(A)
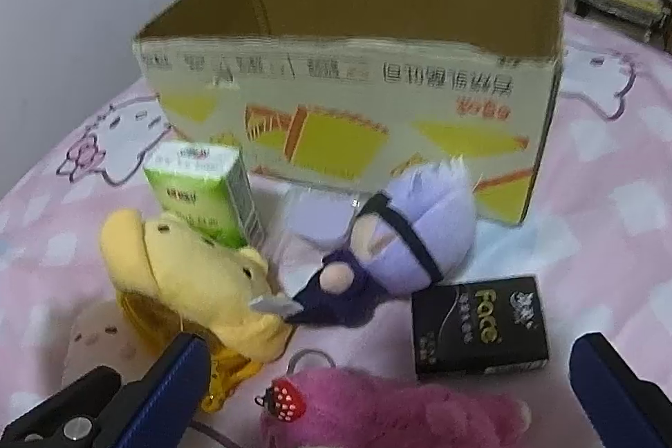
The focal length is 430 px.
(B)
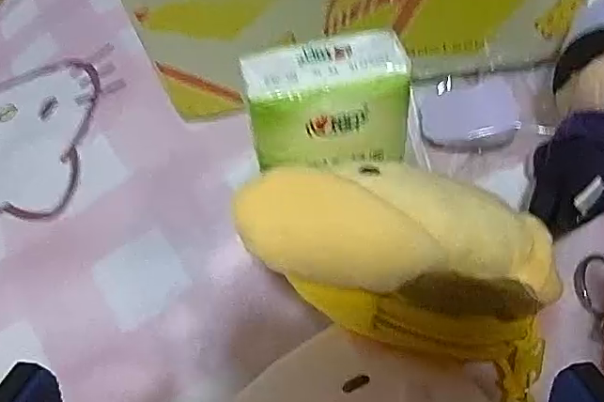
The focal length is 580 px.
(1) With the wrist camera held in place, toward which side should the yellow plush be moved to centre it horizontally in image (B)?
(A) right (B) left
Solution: (B) left
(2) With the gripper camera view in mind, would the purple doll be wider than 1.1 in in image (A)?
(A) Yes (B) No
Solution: (A) Yes
